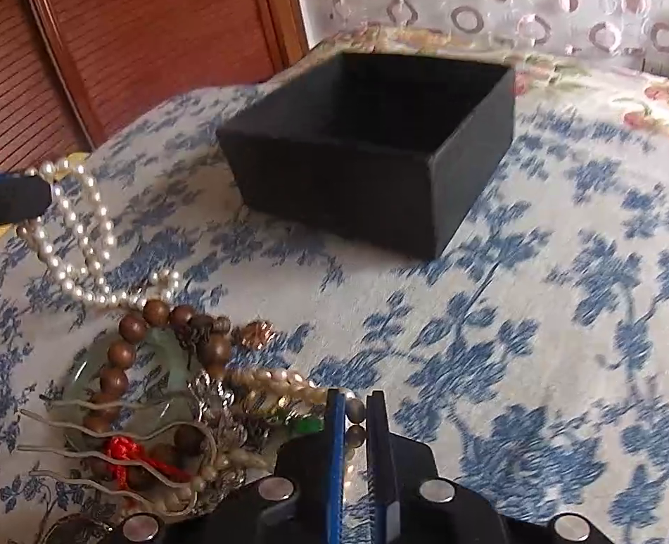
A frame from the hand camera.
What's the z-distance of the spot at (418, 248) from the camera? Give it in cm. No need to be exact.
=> It's about 20 centimeters away.
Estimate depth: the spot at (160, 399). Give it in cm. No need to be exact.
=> It's 18 centimeters away.
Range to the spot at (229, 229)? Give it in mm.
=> Roughly 253 millimeters.
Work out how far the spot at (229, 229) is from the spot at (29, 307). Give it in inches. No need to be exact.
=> Somewhere around 6 inches.
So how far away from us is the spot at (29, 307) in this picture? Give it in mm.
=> Estimated at 248 millimeters.
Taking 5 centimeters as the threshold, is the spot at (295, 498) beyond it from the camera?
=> yes
